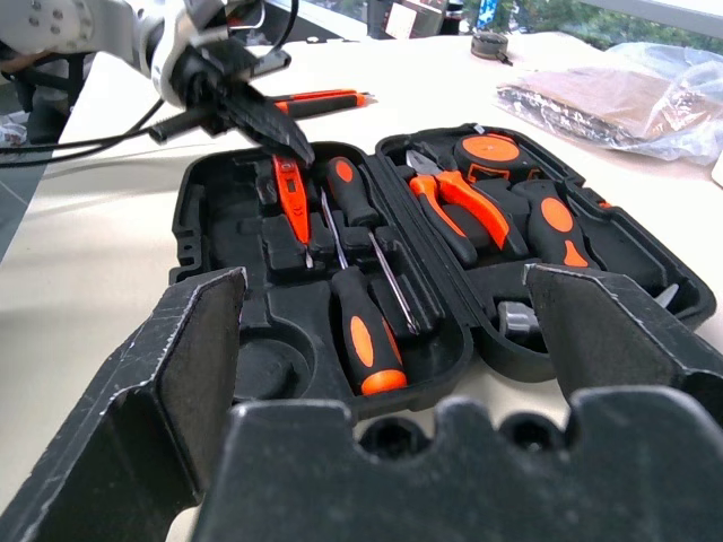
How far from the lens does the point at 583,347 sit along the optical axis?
0.078 m

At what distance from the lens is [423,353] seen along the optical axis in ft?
0.770

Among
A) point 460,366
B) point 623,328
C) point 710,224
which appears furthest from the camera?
point 710,224

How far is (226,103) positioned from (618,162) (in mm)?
388

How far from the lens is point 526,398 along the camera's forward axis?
9.11 inches

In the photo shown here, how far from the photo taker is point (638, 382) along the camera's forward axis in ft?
0.206

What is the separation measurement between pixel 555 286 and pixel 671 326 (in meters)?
0.027

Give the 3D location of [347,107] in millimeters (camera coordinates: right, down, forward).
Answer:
(-8, -187, 518)

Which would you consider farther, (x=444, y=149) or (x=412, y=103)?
(x=412, y=103)

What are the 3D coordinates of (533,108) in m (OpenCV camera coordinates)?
(0.200, -0.179, 0.495)

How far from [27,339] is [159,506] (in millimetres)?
245

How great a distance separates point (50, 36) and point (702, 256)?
502 mm

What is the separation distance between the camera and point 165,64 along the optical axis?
1.003 ft

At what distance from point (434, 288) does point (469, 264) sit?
3.3 centimetres

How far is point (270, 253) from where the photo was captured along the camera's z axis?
275 millimetres

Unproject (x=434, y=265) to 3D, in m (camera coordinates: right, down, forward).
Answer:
(0.047, -0.002, 0.264)

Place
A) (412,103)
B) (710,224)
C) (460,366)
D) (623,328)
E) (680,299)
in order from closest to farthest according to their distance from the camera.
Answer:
(623,328) → (460,366) → (680,299) → (710,224) → (412,103)

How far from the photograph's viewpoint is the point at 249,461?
44 millimetres

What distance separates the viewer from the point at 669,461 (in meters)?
0.043

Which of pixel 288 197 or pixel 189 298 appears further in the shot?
pixel 288 197

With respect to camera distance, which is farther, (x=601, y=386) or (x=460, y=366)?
(x=460, y=366)

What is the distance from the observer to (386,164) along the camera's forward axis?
346 mm

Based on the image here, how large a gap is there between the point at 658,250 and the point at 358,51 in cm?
58.7
